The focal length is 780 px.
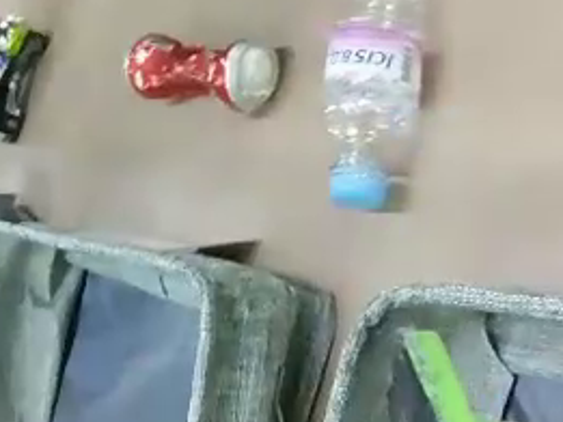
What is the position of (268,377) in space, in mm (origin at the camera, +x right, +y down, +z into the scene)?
(-6, 89, 412)

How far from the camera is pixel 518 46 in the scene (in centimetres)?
40.4

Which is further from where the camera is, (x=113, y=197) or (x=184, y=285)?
(x=113, y=197)

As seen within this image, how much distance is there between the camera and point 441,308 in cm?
32.9

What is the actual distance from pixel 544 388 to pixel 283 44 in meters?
0.300

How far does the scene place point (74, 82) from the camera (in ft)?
2.393

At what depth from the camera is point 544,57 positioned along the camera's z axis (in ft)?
1.286

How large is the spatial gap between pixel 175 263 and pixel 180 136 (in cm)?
20.8

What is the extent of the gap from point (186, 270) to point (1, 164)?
0.485 meters

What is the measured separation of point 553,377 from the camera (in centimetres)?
34.5

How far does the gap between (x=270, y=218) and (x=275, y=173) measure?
1.18 inches

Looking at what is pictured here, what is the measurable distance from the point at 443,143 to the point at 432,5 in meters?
0.089

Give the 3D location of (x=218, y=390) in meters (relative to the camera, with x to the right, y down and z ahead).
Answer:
(-0.030, 0.091, 0.388)

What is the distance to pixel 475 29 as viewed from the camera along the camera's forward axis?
1.399 feet

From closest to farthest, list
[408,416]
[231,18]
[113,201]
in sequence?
[408,416], [231,18], [113,201]

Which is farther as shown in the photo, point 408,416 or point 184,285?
point 184,285

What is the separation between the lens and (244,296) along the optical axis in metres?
0.407

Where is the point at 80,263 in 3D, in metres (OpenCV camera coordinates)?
(-0.161, 0.044, 0.616)

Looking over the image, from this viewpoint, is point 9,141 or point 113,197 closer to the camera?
point 113,197

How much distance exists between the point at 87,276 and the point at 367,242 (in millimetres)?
272

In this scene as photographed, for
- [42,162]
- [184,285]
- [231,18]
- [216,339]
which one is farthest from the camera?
[42,162]

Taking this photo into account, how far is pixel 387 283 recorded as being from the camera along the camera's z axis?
0.431 m

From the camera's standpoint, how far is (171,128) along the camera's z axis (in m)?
0.604
